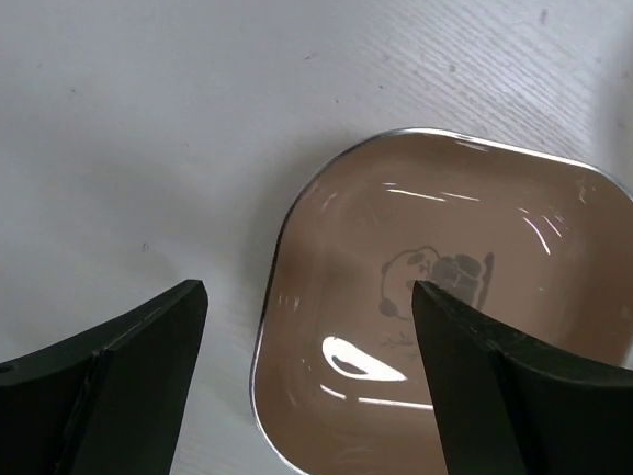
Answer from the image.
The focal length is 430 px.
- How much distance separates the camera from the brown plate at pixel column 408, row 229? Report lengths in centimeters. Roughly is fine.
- 18 centimeters from the camera.
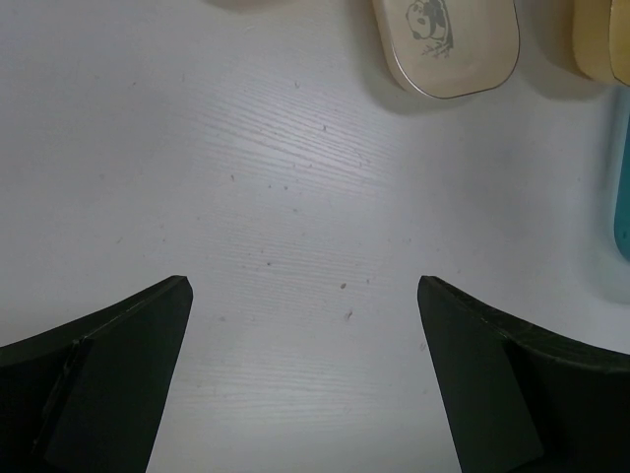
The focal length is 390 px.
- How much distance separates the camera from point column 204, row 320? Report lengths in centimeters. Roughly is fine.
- 29 centimeters from the camera.
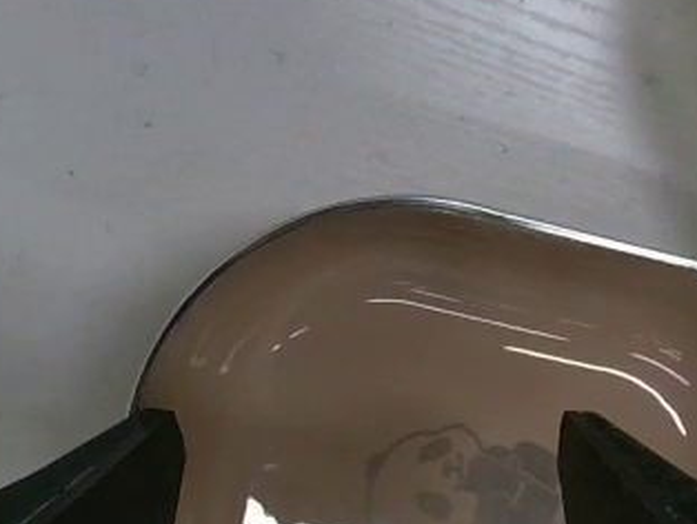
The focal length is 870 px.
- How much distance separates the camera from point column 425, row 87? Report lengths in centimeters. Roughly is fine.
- 18 centimeters from the camera.
